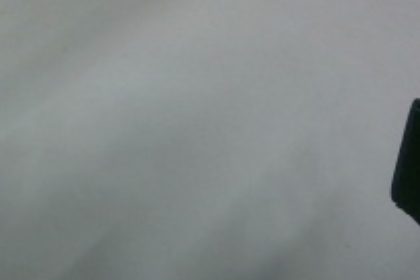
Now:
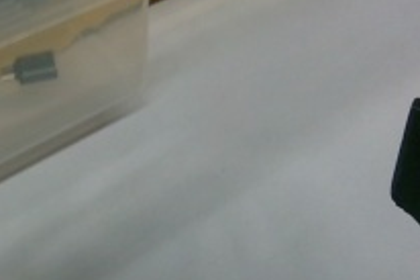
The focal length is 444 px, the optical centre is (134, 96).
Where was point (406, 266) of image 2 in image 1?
[268, 119]
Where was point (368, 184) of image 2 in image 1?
[228, 43]
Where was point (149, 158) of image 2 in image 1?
out of view
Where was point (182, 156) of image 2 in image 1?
[18, 41]
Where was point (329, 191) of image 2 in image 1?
[186, 55]
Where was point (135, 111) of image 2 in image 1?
out of view
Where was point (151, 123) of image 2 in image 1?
out of view
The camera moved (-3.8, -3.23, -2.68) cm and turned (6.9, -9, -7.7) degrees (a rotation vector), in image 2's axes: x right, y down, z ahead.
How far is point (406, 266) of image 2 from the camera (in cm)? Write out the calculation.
Same point in image 1: (268, 119)
Lens distortion: small
With the camera's turn undone = (268, 119) rotated by (-6.9, 9, 7.7) degrees = (343, 201)
Parallax in y = 201 − 266 = -65 px
Pixels from centre = 201 − 96 = 105 px
Depth = (focal length × move down − pixels from centre × move ahead) ÷ parallax = (444 × (-3.23) − 105 × (-2.68)) ÷ (-65) = (-1434.12 − (-281.4)) ÷ (-65) = -1152.72 ÷ (-65) = 17.7 cm
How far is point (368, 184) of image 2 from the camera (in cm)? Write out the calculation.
Same point in image 1: (228, 43)
Lens distortion: small
With the camera's turn undone = (228, 43) rotated by (-6.9, 9, 7.7) degrees = (306, 114)
Parallax in y = 114 − 184 = -70 px
Pixels from centre = 114 − 96 = 18 px
Depth = (focal length × move down − pixels from centre × move ahead) ÷ parallax = (444 × (-3.23) − 18 × (-2.68)) ÷ (-70) = (-1434.12 − (-48.24)) ÷ (-70) = -1385.88 ÷ (-70) = 19.8 cm
